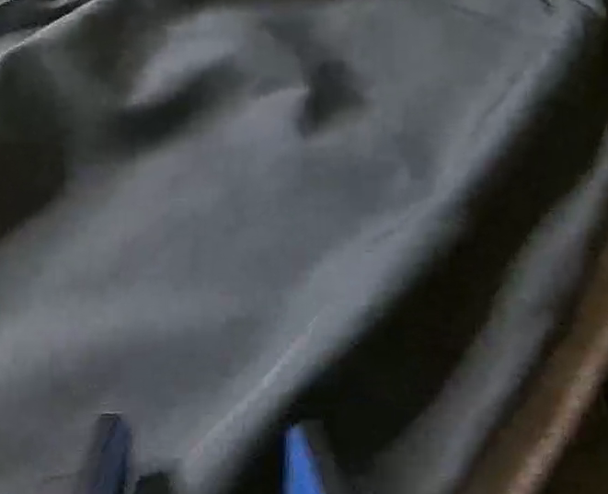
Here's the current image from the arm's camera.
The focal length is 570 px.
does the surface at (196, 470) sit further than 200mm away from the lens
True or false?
False
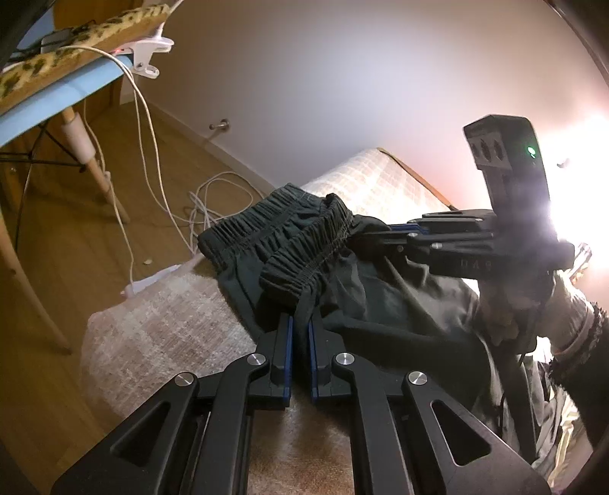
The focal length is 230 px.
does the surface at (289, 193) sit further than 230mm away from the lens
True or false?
False
